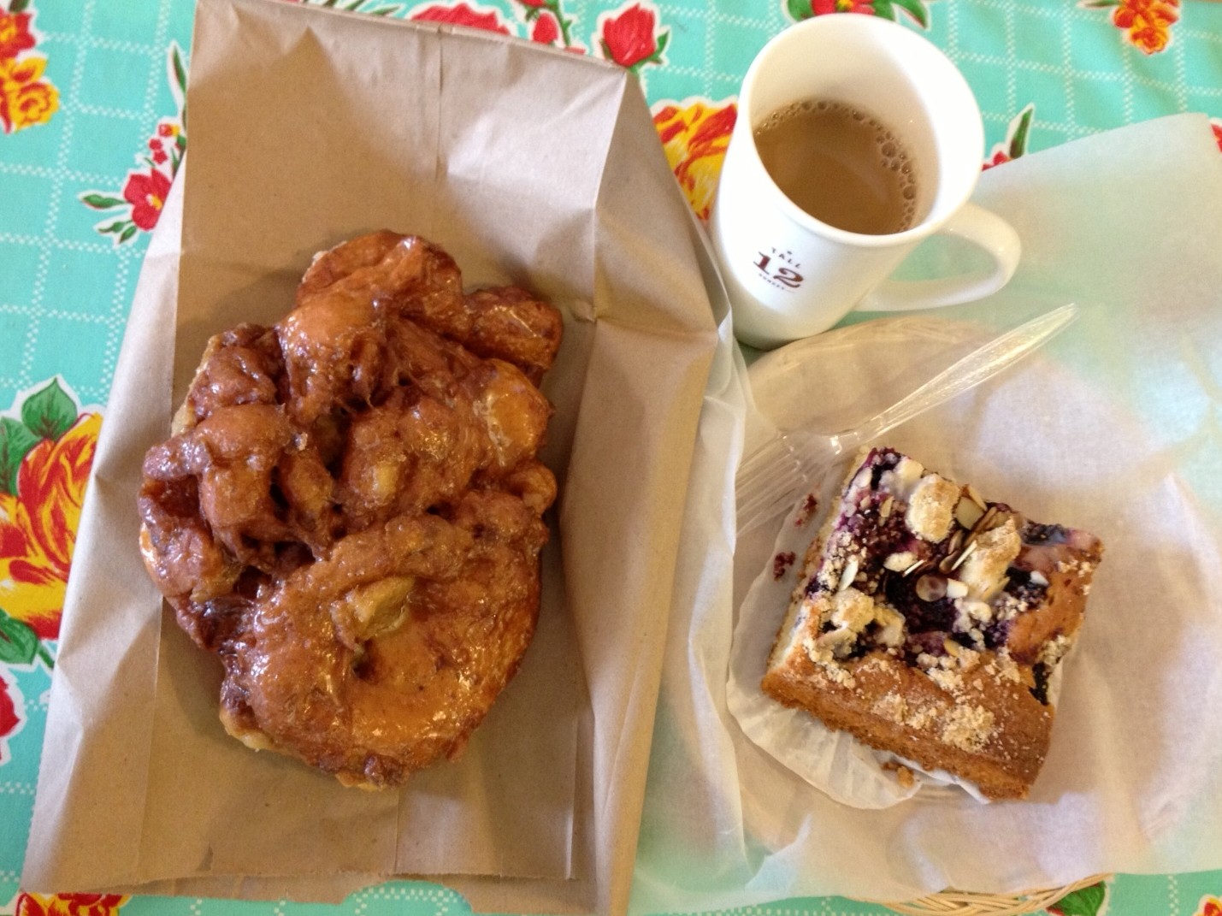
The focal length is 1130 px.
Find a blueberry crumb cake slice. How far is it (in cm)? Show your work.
Location: (934, 623)
Edge pixels: (846, 482), (1031, 780)
Apparent size = √((1031 − 846)² + (780 − 482)²) = 351 px
True size ≈ 11.8 cm
Distance = focal length × true size ÷ apparent size = 1130 × 11.8 ÷ 351 = 38.0 cm
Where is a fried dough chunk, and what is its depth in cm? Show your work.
Location: (363, 511)
Edge pixels: (319, 765), (407, 238)
Apparent size = √((407 − 319)² + (765 − 238)²) = 534 px
True size ≈ 16.1 cm
Distance = focal length × true size ÷ apparent size = 1130 × 16.1 ÷ 534 = 34.1 cm
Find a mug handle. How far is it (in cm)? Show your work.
Location: (956, 286)
Edge pixels: (859, 310), (1017, 233)
Apparent size = √((1017 − 859)² + (310 − 233)²) = 176 px
True size ≈ 5.8 cm
Distance = focal length × true size ÷ apparent size = 1130 × 5.8 ÷ 176 = 37.2 cm
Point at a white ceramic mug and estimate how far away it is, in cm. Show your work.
Location: (825, 256)
Edge pixels: (794, 339), (908, 31)
Apparent size = √((908 − 794)² + (339 − 31)²) = 328 px
True size ≈ 10.1 cm
Distance = focal length × true size ÷ apparent size = 1130 × 10.1 ÷ 328 = 34.8 cm
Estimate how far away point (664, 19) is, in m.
0.446
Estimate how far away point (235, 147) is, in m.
0.369
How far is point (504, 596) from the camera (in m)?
0.353
